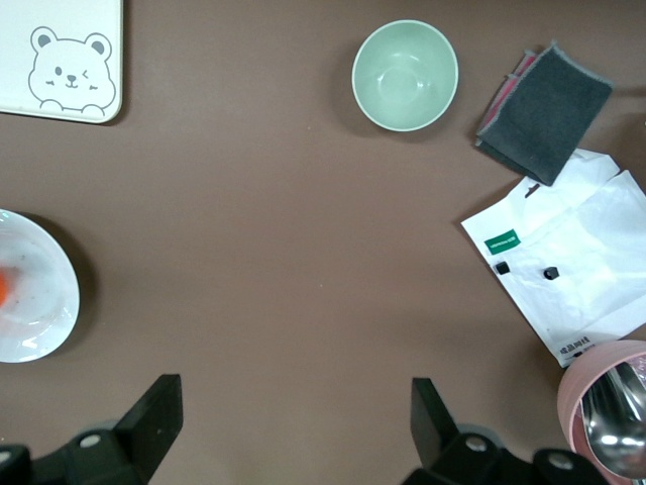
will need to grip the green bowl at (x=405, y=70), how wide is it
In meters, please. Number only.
0.121

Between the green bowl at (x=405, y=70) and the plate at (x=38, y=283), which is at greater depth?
plate

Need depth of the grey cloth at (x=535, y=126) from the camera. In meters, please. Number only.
0.484

